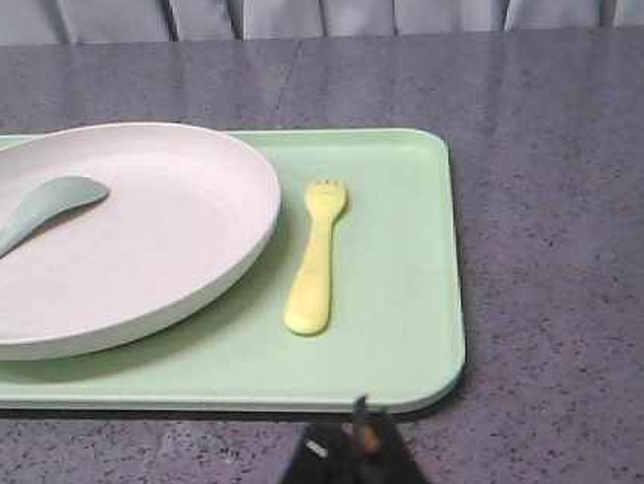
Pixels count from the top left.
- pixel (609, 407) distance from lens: 323 millimeters
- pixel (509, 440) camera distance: 312 millimeters
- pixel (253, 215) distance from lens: 445 millimeters
